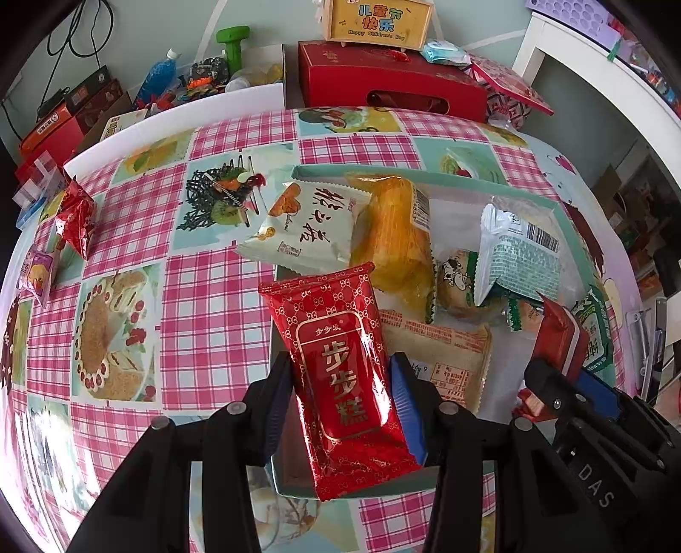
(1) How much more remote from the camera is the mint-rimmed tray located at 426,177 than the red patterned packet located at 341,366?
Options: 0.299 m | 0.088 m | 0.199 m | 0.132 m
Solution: 0.088 m
